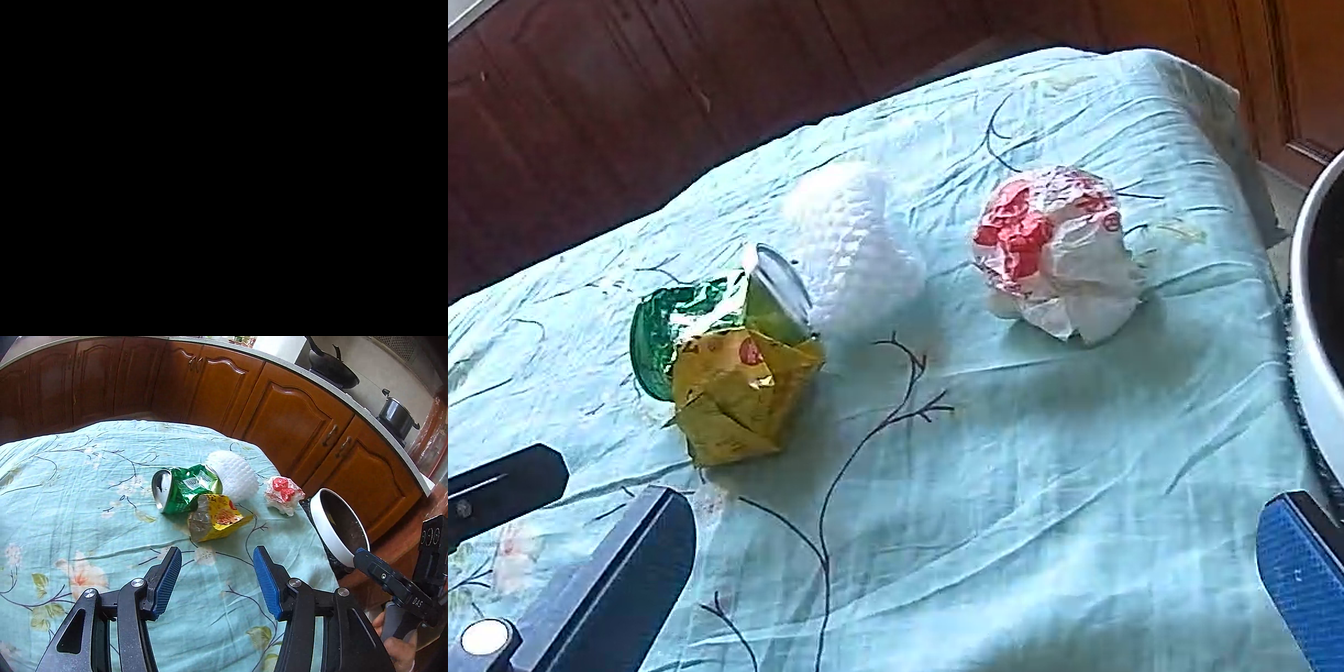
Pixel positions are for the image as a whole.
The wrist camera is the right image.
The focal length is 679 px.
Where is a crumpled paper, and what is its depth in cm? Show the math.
Pixel: (1055, 259)
Edge pixels: (1024, 172), (1084, 344)
Size in pixels = sqrt((1084 - 1024)^2 + (344 - 172)^2) = 182 px
Physical size ≈ 6.5 cm
Distance = focal length * physical size / size in pixels = 679 * 6.5 / 182 = 24.2 cm
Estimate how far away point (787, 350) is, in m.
0.264
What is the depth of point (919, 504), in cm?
21.8
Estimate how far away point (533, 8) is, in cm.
114.4
